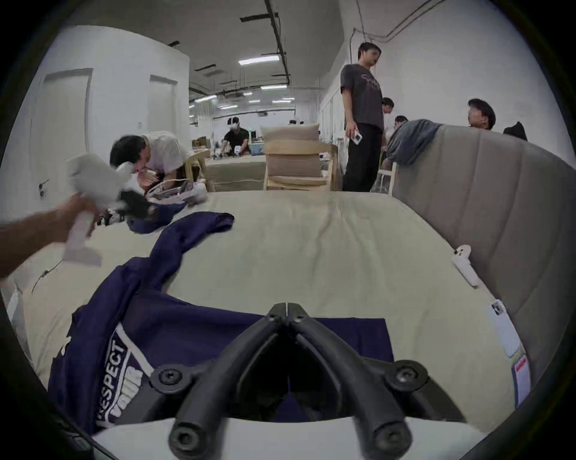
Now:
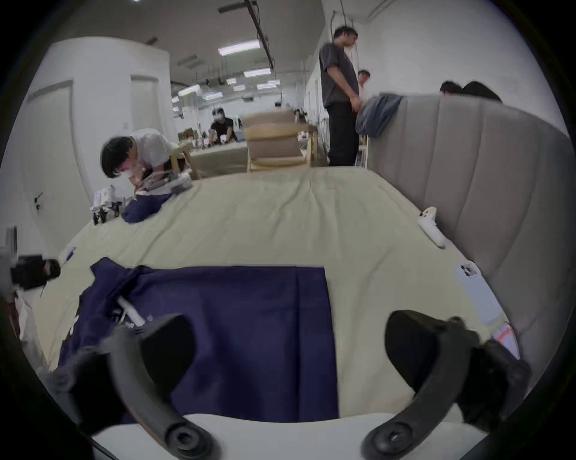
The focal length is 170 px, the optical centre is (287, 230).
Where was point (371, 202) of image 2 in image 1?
[407, 236]
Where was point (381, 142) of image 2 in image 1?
[412, 171]
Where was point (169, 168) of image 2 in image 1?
[182, 176]
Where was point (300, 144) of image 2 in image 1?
[321, 165]
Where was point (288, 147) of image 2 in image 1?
[309, 166]
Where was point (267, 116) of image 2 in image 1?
[290, 131]
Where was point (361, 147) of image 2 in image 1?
[381, 172]
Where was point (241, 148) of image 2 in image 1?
[259, 163]
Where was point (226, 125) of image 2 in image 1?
[241, 136]
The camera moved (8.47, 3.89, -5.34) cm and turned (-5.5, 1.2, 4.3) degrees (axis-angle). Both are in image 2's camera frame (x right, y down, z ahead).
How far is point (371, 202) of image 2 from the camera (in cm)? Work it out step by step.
In image 1: (407, 236)
Lens distortion: too large to triangulate
Depth by eye ≈ 48.9 cm
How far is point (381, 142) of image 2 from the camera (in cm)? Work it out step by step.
In image 1: (412, 171)
Lens distortion: too large to triangulate
Depth by eye ≈ 60.4 cm
